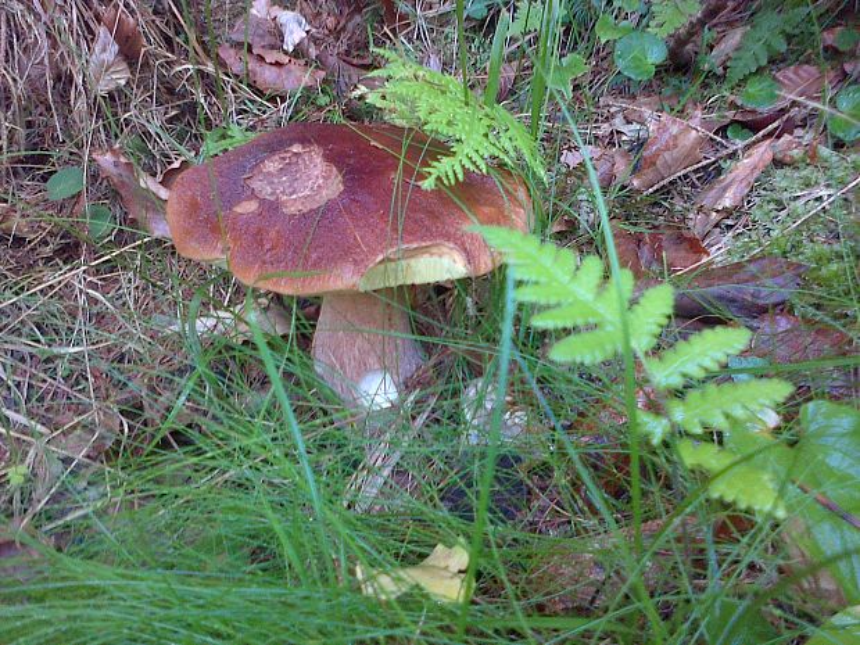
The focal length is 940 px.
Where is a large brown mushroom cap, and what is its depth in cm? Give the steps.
Position in the image: (339, 212)
Opposite edges: (167, 210), (527, 215)
Span in pixels = sqrt((527 - 167)**2 + (215 - 210)**2) = 360 px
Physical span ~ 17.1 cm
Depth = focal length * physical span / span in pixels = 940 * 17.1 / 360 = 44.7 cm
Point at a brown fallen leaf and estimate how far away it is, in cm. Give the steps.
Position in the image: (740, 289)
Opposite edges: (645, 285), (805, 271)
Span in pixels = sqrt((805 - 645)**2 + (285 - 271)**2) = 161 px
Physical span ~ 8.4 cm
Depth = focal length * physical span / span in pixels = 940 * 8.4 / 161 = 49.0 cm
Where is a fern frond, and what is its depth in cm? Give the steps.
Position in the image: (452, 121)
Opposite edges: (372, 72), (543, 176)
Span in pixels = sqrt((543 - 372)**2 + (176 - 72)**2) = 200 px
Physical span ~ 10.0 cm
Depth = focal length * physical span / span in pixels = 940 * 10.0 / 200 = 47.0 cm
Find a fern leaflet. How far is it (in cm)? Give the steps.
Position in the image: (666, 371)
Opposite edges: (477, 229), (783, 504)
Span in pixels = sqrt((783 - 477)**2 + (504 - 229)**2) = 411 px
Physical span ~ 13.3 cm
Depth = focal length * physical span / span in pixels = 940 * 13.3 / 411 = 30.4 cm
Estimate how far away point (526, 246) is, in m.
0.31
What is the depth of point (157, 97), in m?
0.64
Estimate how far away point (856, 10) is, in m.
0.59
